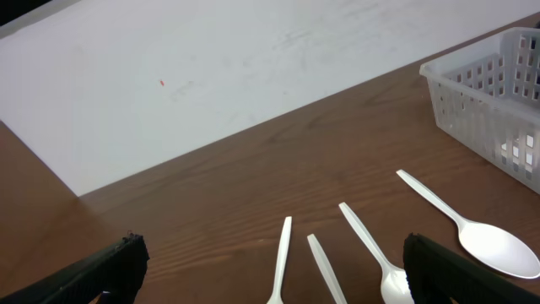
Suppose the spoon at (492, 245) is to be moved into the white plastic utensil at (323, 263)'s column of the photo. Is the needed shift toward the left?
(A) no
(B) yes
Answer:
(B)
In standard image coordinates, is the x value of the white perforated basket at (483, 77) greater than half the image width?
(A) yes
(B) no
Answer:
(A)
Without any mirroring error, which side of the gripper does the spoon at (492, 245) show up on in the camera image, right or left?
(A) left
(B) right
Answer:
(B)
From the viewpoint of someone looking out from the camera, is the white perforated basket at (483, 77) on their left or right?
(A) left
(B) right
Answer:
(B)
